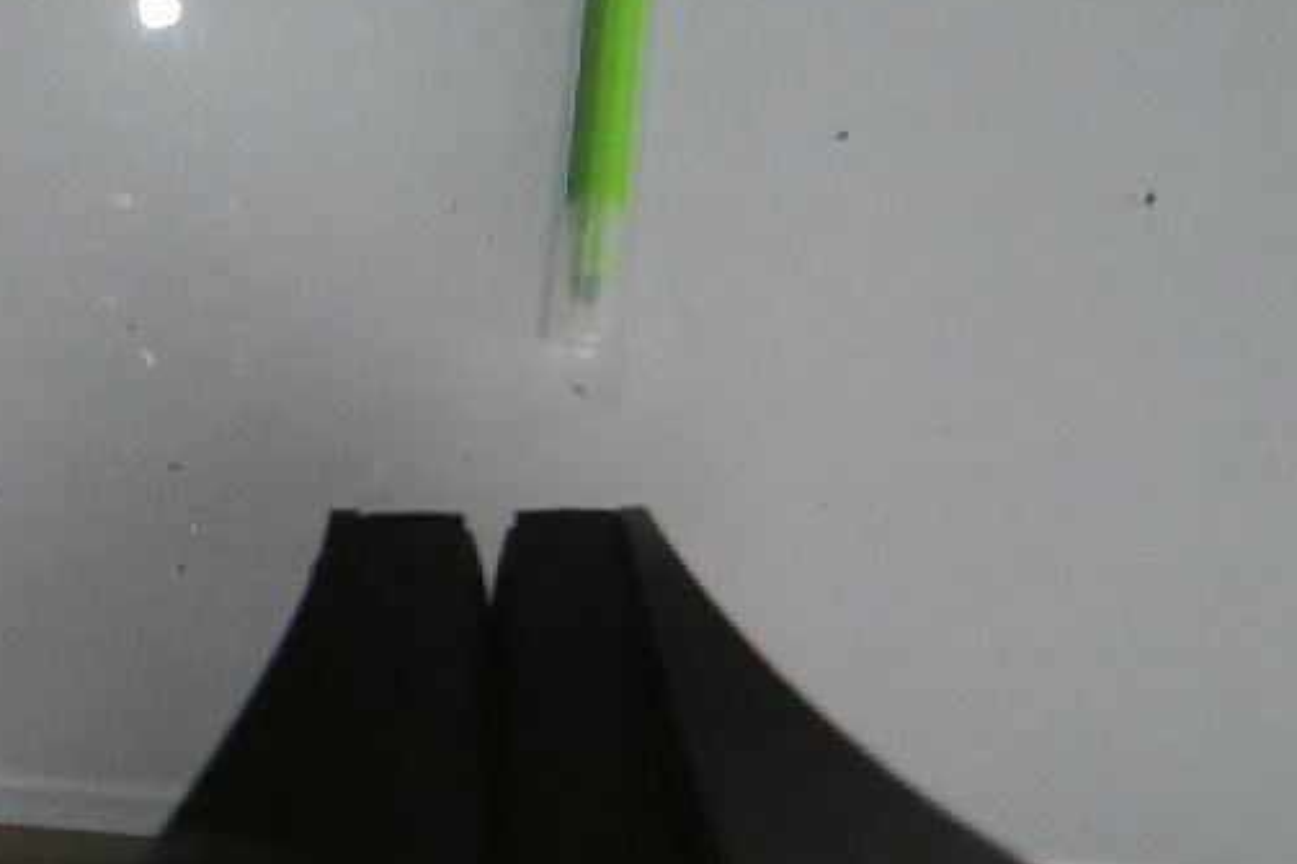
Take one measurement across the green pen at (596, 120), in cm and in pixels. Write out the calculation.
Actual span ~ 1.6 cm
Edge pixels: (572, 118), (634, 125)
Span in the image = sqrt((634 - 572)**2 + (125 - 118)**2) = 62 px
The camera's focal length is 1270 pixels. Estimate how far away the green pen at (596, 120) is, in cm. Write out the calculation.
Depth = focal length * actual span / span in the image = 1270 * 1.6 / 62 = 32.8 cm
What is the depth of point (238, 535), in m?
0.298
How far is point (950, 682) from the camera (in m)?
0.292
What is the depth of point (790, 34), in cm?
35.1
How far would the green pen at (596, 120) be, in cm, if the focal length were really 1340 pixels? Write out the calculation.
Depth = focal length * actual span / span in the image = 1340 * 1.6 / 62 = 34.6 cm
